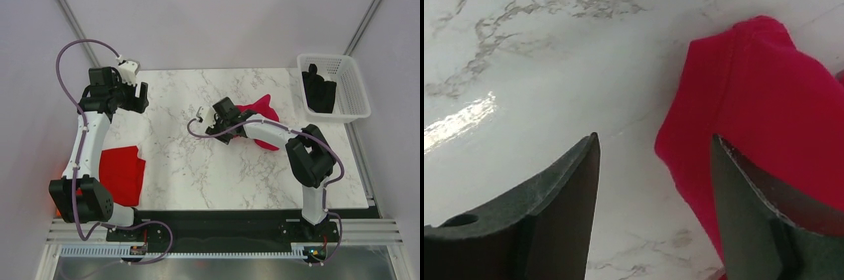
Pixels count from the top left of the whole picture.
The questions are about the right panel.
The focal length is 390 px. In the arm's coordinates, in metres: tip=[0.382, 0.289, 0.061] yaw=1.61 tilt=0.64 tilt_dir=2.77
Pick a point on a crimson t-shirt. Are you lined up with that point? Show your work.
Crimson t-shirt: at (809, 121)
Spot straight below the gripper: (628, 109)
Offset right in the picture ≈ 0.070 m
Offset up in the picture ≈ 0.002 m
Picture right, in the arm's axes = (cos(yaw), sin(yaw)) = (cos(1.61), sin(1.61)) = (-0.039, 0.999)
Picture up, in the arm's axes = (-sin(yaw), cos(yaw)) = (-0.999, -0.039)
Move = offset right × picture right + offset up × picture up = 0.070 × (-0.039, 0.999) + 0.002 × (-0.999, -0.039) = (-0.005, 0.070) m
New position = tip + move = (0.382, 0.289) + (-0.005, 0.070) = (0.377, 0.359) m
Distance to move = √((-0.005)² + 0.070²) = 0.070 m
Lined up (within 0.02 m)? 0.070 ≥ 0.02, so no
